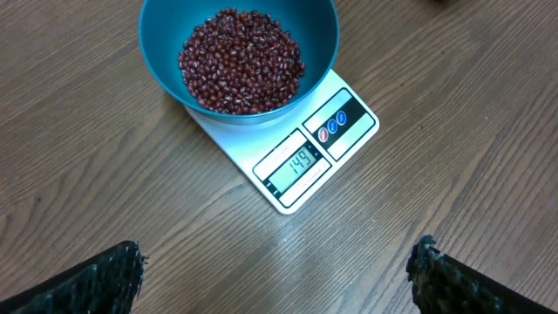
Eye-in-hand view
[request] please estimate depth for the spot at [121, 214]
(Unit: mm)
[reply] 289 millimetres from the camera.
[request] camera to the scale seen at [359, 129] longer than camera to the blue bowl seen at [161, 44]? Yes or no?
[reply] yes
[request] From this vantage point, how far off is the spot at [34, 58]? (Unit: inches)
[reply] 12.7 inches.
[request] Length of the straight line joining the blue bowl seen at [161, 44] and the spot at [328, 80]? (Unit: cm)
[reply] Best guess: 17.3 centimetres.
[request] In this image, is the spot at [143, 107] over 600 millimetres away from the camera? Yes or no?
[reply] no
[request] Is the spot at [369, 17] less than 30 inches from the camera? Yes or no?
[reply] yes
